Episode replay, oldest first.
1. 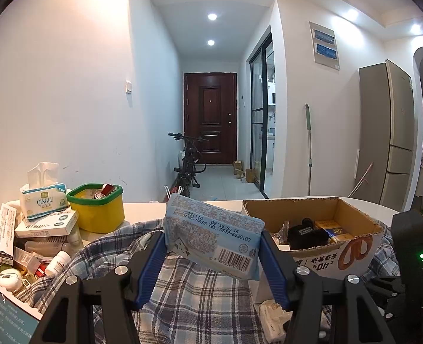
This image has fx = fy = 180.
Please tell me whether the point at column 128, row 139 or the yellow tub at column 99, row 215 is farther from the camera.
the point at column 128, row 139
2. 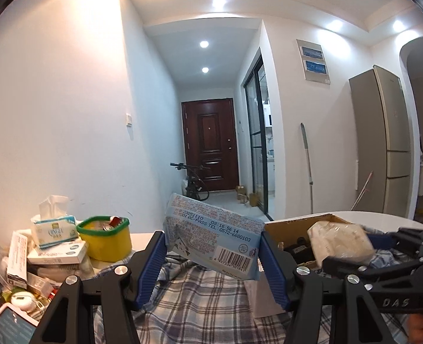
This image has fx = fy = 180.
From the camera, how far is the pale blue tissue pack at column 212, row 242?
about 10.4cm
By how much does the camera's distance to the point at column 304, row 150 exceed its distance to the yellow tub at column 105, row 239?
about 117.6cm
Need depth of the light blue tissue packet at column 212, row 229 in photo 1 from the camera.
about 10.7cm
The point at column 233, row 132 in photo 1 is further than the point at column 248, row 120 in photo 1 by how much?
about 87.0cm
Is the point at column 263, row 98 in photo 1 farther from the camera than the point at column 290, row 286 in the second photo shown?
yep
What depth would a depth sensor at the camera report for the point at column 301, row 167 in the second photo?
about 152.9cm
